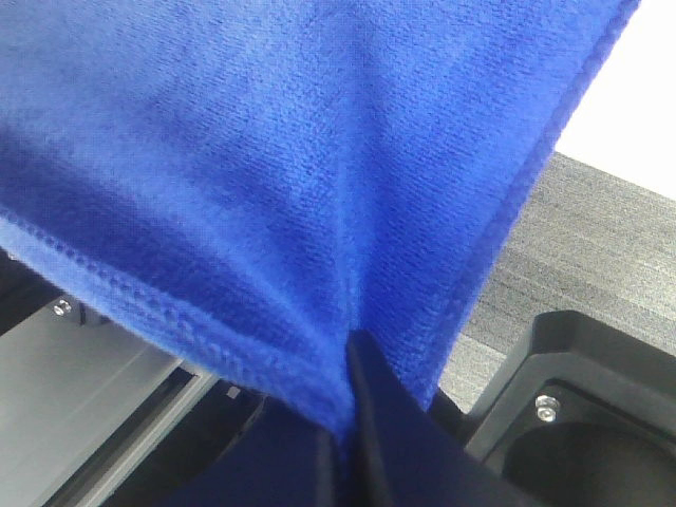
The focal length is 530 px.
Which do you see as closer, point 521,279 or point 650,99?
point 650,99

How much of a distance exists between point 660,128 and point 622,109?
0.043 ft

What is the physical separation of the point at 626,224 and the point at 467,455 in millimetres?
888

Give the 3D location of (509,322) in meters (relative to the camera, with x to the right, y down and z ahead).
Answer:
(0.307, 0.156, 0.951)

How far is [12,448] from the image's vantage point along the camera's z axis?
0.33 metres

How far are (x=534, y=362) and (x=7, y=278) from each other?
0.27m

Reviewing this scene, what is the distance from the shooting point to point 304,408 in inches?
3.33

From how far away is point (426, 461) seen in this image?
0.07m

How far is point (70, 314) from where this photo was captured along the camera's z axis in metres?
0.32

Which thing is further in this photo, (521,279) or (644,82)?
(521,279)

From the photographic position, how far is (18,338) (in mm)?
347

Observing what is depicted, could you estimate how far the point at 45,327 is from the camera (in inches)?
14.10

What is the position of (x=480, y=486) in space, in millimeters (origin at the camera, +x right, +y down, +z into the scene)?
(17, 30, 64)

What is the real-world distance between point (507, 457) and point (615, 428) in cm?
3.8

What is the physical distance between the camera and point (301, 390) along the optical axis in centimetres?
9.0

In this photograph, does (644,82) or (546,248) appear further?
(546,248)

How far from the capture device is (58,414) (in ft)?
1.15
